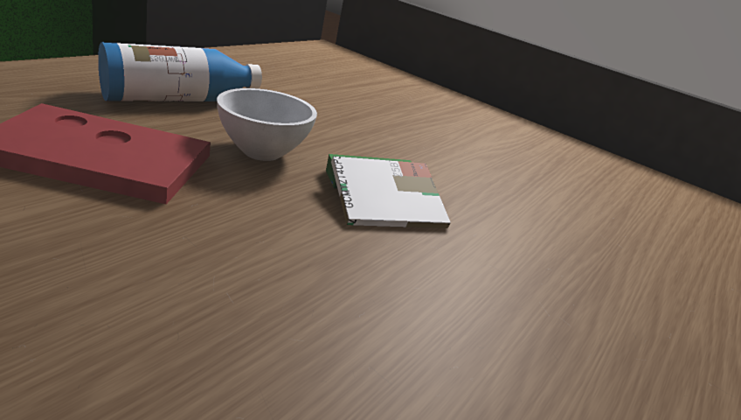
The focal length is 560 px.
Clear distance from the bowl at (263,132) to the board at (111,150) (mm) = 19
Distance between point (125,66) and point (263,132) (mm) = 191
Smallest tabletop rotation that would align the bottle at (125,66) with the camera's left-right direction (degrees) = 32
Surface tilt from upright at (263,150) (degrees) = 37
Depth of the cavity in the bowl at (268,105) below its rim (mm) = 51
